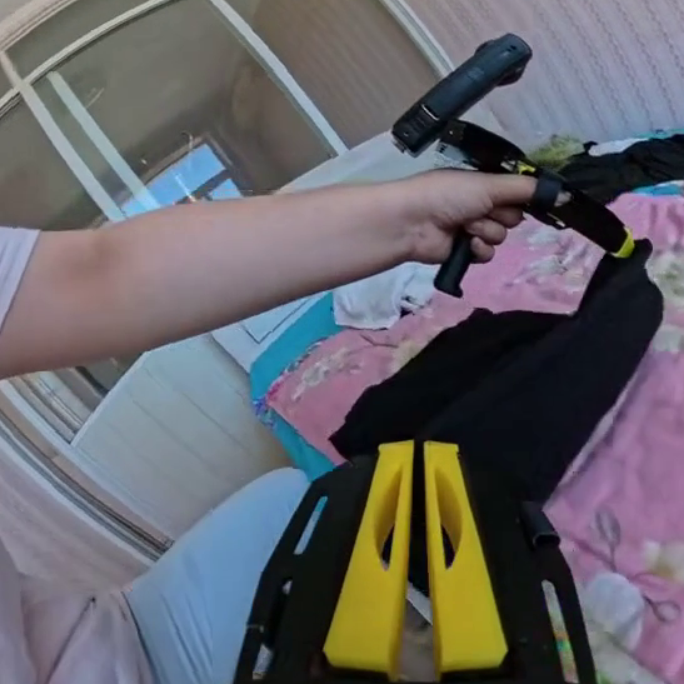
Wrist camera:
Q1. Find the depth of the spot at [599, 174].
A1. 747 millimeters

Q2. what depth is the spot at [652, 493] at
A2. 151 millimeters

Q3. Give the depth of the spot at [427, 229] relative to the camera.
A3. 267 millimeters

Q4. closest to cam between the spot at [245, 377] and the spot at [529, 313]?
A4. The spot at [529, 313]

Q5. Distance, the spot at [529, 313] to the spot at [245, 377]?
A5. 1262 millimeters

